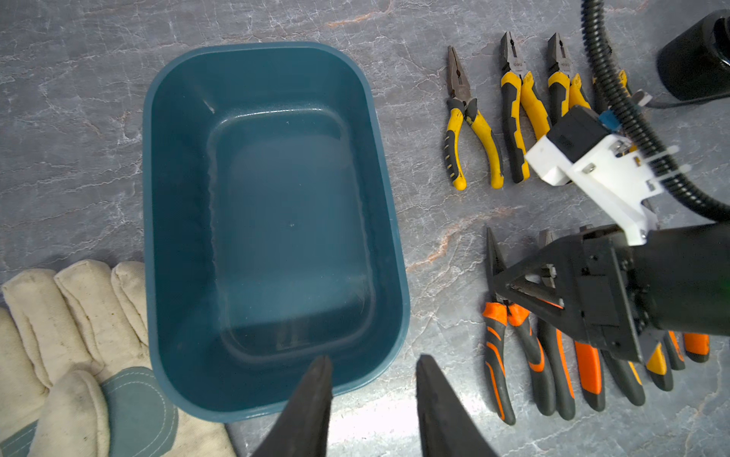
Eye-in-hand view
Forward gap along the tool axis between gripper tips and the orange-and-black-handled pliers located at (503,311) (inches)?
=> The orange-and-black-handled pliers located at (503,311): 4.6 inches.
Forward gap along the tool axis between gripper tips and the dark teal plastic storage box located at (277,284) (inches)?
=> The dark teal plastic storage box located at (277,284): 4.7 inches.
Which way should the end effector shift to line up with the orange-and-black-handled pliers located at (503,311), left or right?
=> Right!
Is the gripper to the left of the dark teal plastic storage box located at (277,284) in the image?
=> no
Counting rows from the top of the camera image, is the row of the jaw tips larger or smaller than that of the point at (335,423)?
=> The row number is smaller for the jaw tips.
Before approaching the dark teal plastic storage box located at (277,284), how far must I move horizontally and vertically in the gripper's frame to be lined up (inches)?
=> To line the gripper up with the dark teal plastic storage box located at (277,284) in its own frame, it should move 3.2 inches left and 2.3 inches down.
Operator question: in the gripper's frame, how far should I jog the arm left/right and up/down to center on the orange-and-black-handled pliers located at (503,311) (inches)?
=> To line the gripper up with the orange-and-black-handled pliers located at (503,311) in its own frame, it should move 4.9 inches right and 3.4 inches down.
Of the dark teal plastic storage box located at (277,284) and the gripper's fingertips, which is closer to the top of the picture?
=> The dark teal plastic storage box located at (277,284) is closer to the top edge than the gripper's fingertips.
